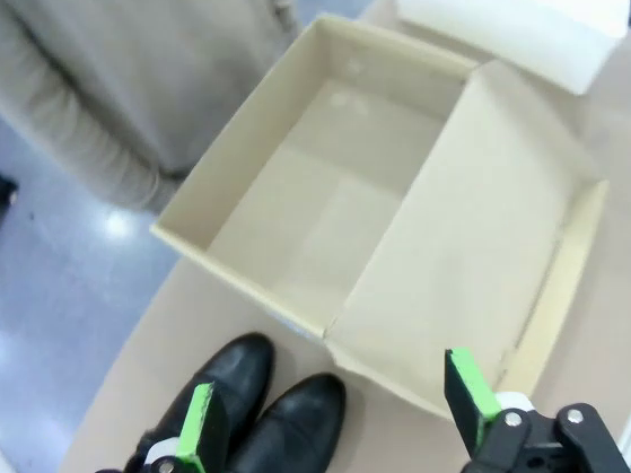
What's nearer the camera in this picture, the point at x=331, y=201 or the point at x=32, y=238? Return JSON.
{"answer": "point at x=331, y=201"}
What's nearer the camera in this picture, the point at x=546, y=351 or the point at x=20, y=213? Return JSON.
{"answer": "point at x=546, y=351"}
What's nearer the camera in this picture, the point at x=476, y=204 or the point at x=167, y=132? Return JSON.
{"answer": "point at x=476, y=204"}
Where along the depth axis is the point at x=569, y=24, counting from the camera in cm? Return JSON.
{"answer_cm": 40.5}
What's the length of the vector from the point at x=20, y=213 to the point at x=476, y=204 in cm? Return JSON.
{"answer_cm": 228.4}
